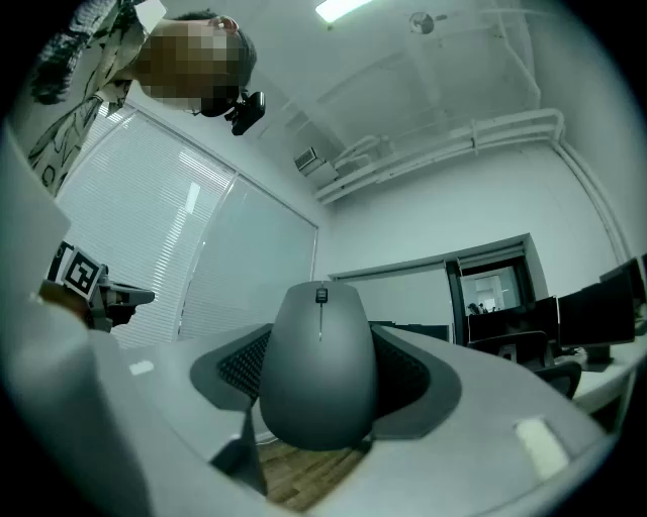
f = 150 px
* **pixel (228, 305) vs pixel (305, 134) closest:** Pixel (228, 305)
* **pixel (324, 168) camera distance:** 1.85 m
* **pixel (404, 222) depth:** 1.52 m
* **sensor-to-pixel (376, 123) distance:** 1.60 m
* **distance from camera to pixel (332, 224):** 2.25 m
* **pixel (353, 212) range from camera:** 2.08 m
